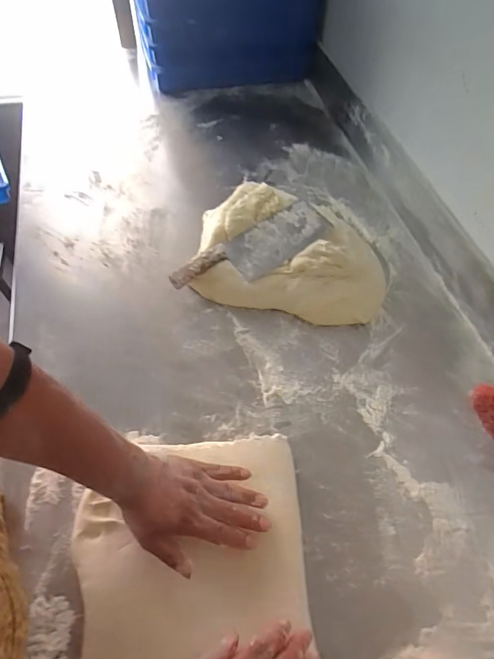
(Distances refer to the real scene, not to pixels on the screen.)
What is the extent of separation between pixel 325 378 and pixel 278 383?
81mm

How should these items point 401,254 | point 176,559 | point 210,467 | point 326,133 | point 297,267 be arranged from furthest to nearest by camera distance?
point 326,133
point 401,254
point 297,267
point 210,467
point 176,559

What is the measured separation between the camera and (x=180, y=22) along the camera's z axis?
100.3 cm

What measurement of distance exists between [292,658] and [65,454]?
311 millimetres

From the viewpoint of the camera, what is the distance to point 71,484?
1.860 feet

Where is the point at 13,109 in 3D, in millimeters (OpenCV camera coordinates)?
(-693, -655, 1257)

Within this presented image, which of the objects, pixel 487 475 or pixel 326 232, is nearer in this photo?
pixel 487 475

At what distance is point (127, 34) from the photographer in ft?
3.580

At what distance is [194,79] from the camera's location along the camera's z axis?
111.7 centimetres

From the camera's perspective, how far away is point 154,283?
0.764 meters

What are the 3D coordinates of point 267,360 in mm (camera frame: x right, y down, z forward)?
(36, 54, 687)

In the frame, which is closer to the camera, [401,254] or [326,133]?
[401,254]

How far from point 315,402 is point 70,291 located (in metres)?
0.490

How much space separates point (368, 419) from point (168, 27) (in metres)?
1.006

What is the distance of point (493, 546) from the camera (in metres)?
0.537

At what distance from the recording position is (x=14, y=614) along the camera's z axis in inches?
13.02

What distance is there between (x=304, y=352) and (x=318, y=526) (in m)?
0.276

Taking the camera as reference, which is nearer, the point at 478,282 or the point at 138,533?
the point at 138,533

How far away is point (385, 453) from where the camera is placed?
1.988 ft

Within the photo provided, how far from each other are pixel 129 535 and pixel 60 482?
143mm

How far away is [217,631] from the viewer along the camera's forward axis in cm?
44.4

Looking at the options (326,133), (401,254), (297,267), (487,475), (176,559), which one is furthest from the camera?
(326,133)

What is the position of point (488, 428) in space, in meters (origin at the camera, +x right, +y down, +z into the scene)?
(0.384, 0.157, 0.632)
